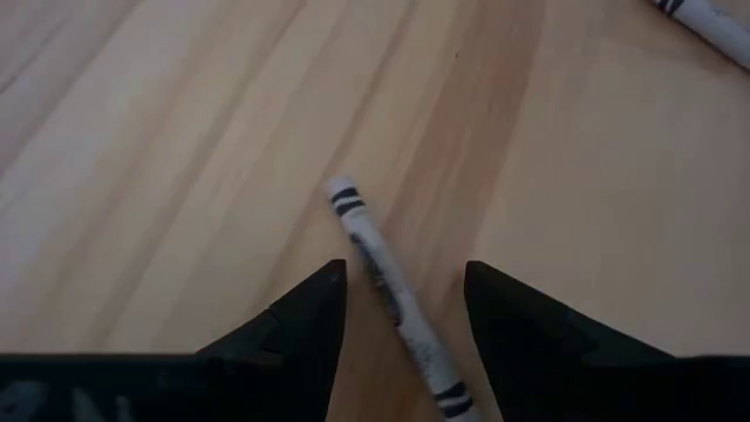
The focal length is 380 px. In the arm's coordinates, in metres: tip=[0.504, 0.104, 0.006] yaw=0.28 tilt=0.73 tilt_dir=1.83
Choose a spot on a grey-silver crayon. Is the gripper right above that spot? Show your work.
Grey-silver crayon: pixel (387, 292)
Where the gripper would land: (412, 280)
Error right in the picture ~ -0.007 m
Error up in the picture ~ -0.003 m
Picture right, in the arm's axes = (cos(yaw), sin(yaw)) = (cos(0.28), sin(0.28)) = (0.961, 0.276)
Picture up, in the arm's axes = (-sin(yaw), cos(yaw)) = (-0.276, 0.961)
Move = error right * picture right + error up * picture up = -0.007 * (0.961, 0.276) + (-0.003) * (-0.276, 0.961) = (-0.006, -0.005) m
New position = tip + move = (0.504, 0.104) + (-0.006, -0.005) = (0.498, 0.099) m
Distance to move = sqrt((-0.006)**2 + (-0.005)**2) = 0.008 m
Lined up (within 0.02 m)? 0.008 < 0.02, so yes
